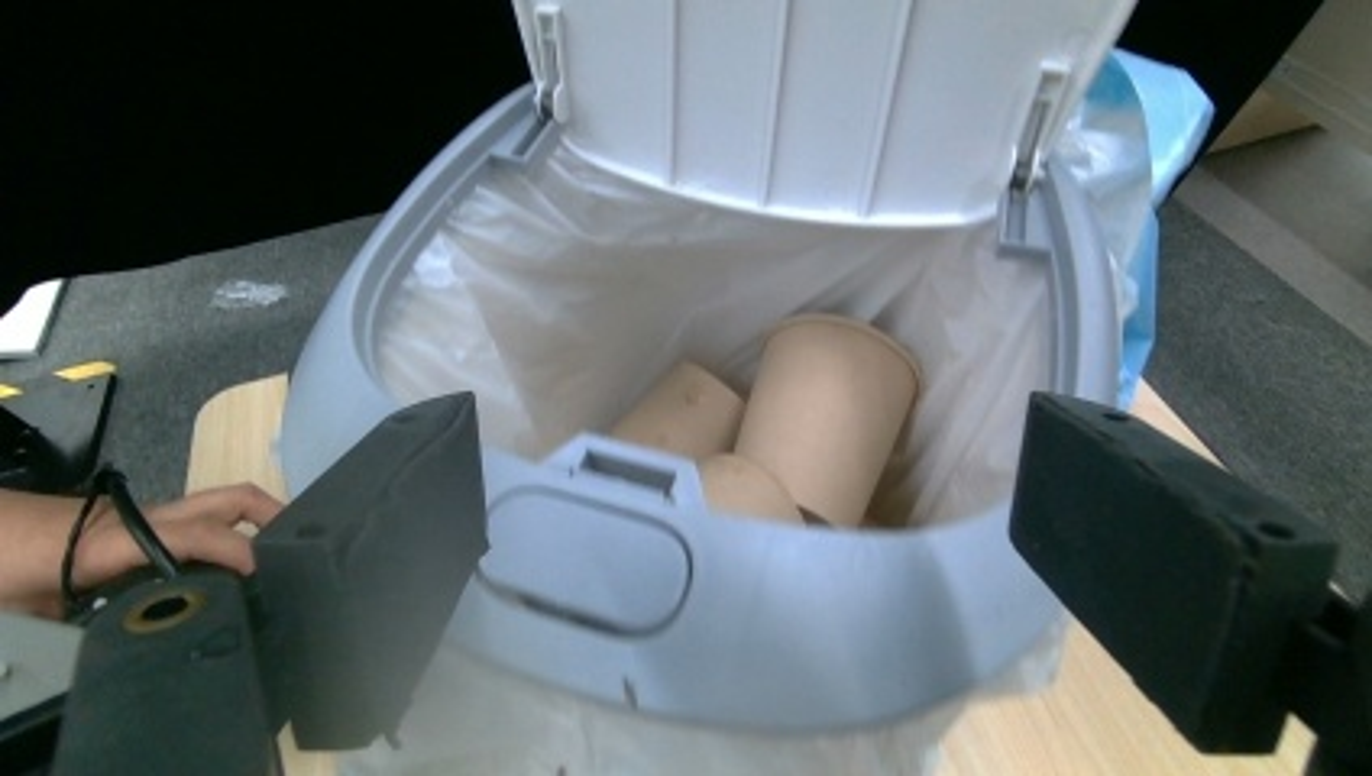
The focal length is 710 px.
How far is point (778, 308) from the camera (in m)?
0.297
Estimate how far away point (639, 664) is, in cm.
11.9
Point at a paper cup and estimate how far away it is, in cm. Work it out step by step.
Position in the image: (829, 402)
Endpoints: (755, 382), (891, 443)
Size in the image = √((891 − 755)² + (443 − 382)²) = 149 px
Physical size ≈ 6.0 cm
Distance = focal length × physical size ÷ size in the image = 710 × 6.0 ÷ 149 = 28.6 cm
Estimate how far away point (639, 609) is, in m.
0.122
